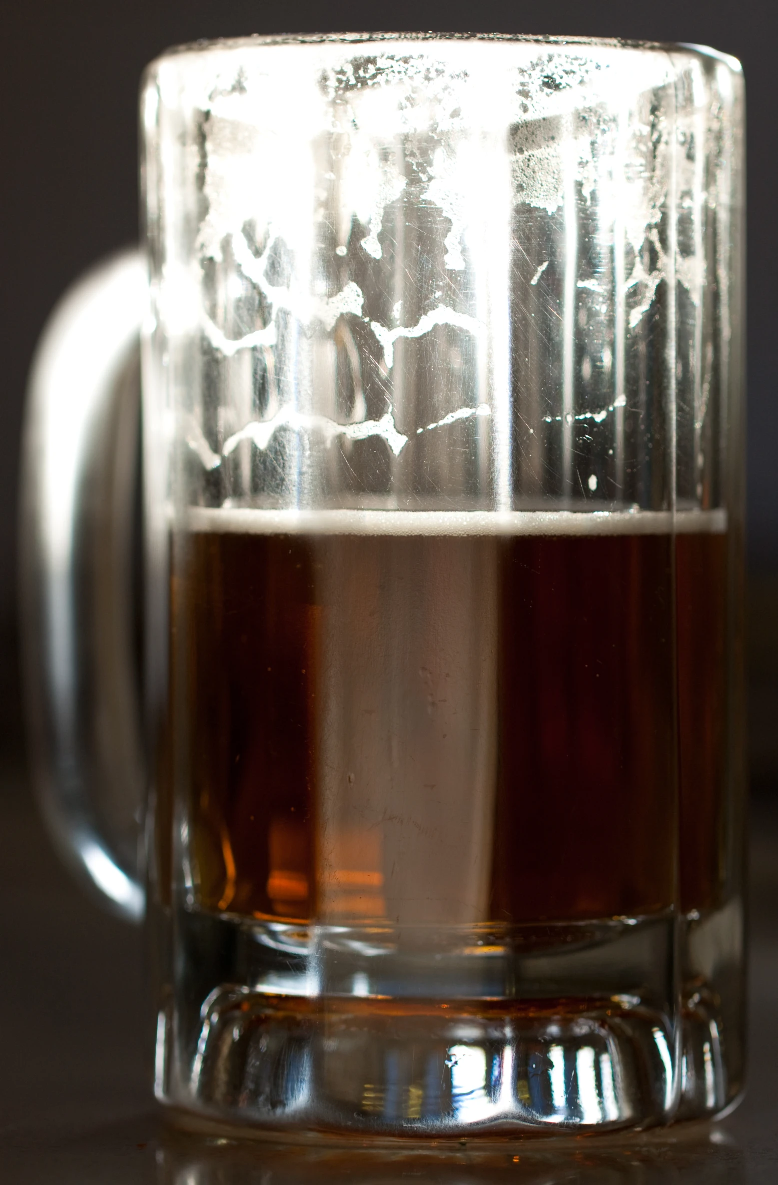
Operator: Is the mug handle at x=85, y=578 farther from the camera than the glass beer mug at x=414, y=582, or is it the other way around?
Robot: Farther: the mug handle
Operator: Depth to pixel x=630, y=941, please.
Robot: It's about 32.0 centimeters away.
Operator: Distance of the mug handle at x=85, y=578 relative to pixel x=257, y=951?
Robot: approx 8.5 centimeters
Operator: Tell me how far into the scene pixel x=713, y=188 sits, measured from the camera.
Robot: It's 33.1 centimeters away.
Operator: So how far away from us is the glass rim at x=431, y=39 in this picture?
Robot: 30.9 centimeters from the camera.
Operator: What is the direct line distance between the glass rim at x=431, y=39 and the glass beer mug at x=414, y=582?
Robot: Straight line: 6.8 centimeters.
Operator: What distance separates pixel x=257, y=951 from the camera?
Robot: Depth: 32.1 centimeters.
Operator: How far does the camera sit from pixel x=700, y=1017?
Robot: 32.9 centimeters or so.
